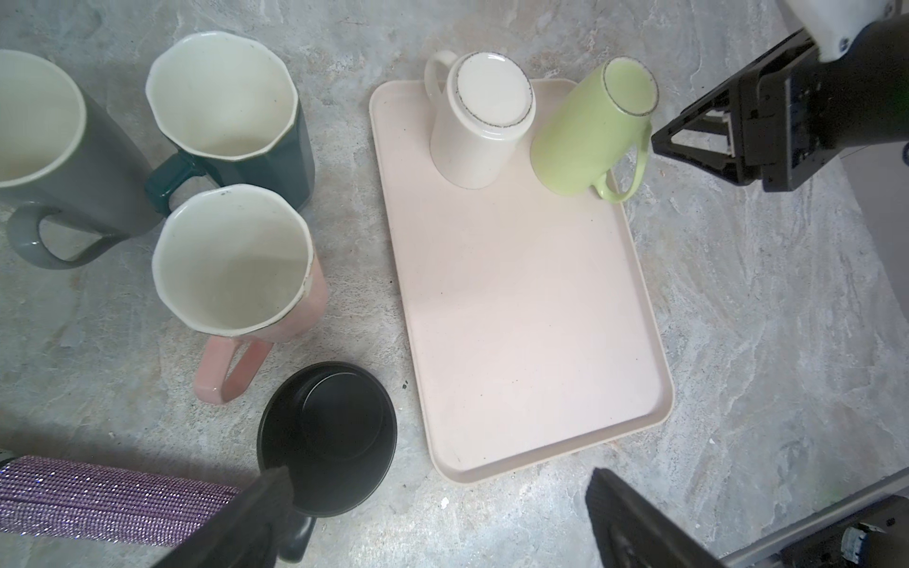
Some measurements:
Seen from the hand camera, aiming at the teal mug at x=222, y=95 calls for a shift up.
Checking the green mug at x=601, y=121 against the grey mug at x=74, y=168, the one nearer my gripper is the grey mug.
Counting only the direction the gripper points, the teal mug at x=222, y=95 is ahead of the jaw tips by one hundred ninety-six millimetres.
Depth-wise, along the approach, the tray at x=541, y=368 lies in front of the fingers by one hundred ninety-eight millimetres.
Compared with the fingertips, the teal mug at x=222, y=95 sits off to the side by one hundred forty-six millimetres to the left.
To reach the tray at x=541, y=368, the hand has to go right.
